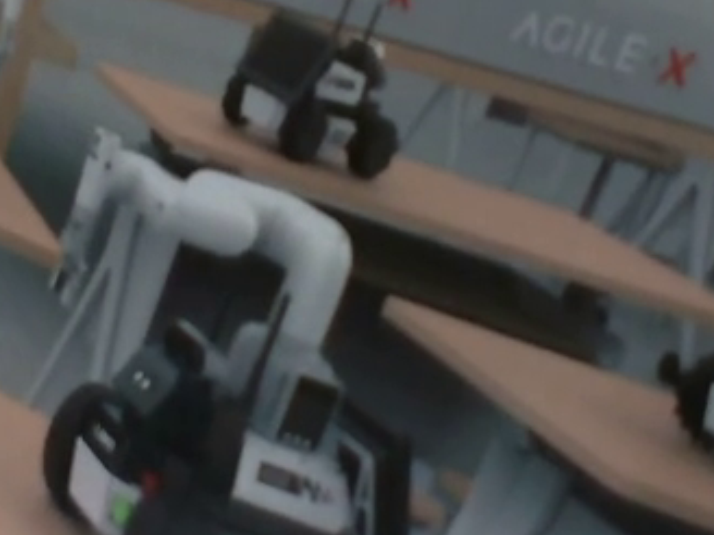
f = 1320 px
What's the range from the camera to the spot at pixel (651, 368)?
14.8 centimetres

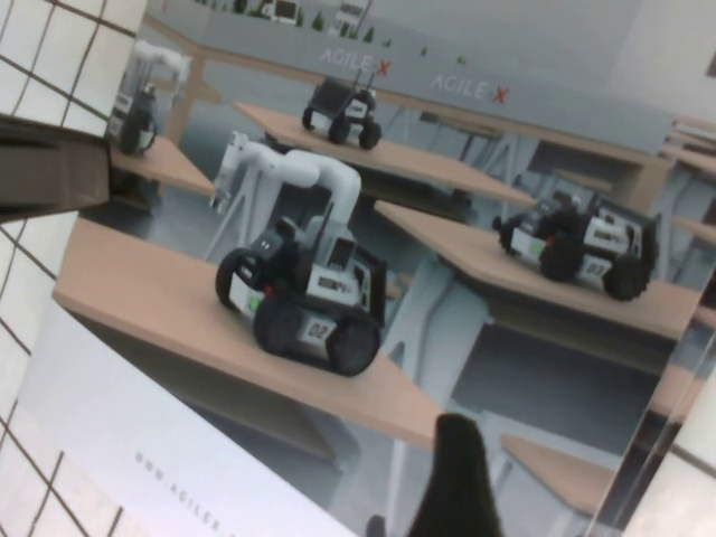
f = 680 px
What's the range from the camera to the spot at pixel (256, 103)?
22.3 centimetres

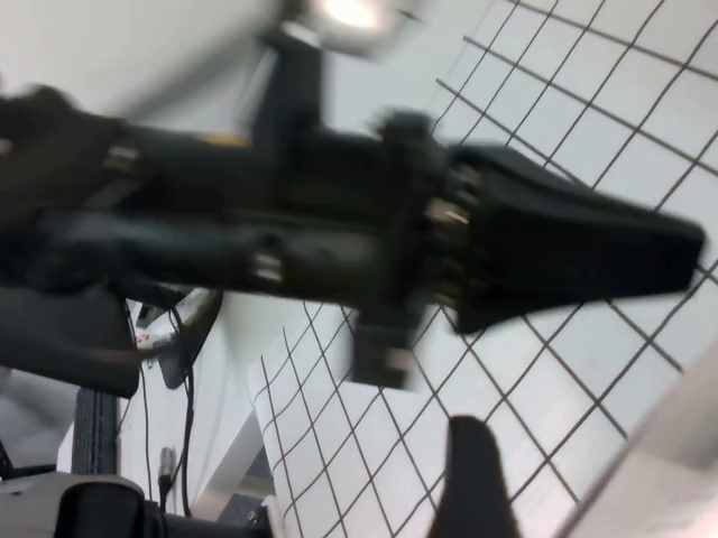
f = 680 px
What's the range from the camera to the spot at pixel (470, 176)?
20.7 centimetres

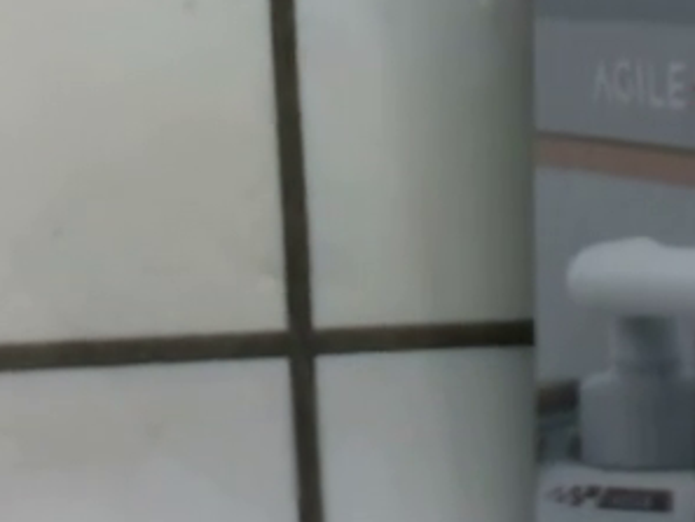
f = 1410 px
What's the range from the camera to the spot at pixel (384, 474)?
18.9 centimetres

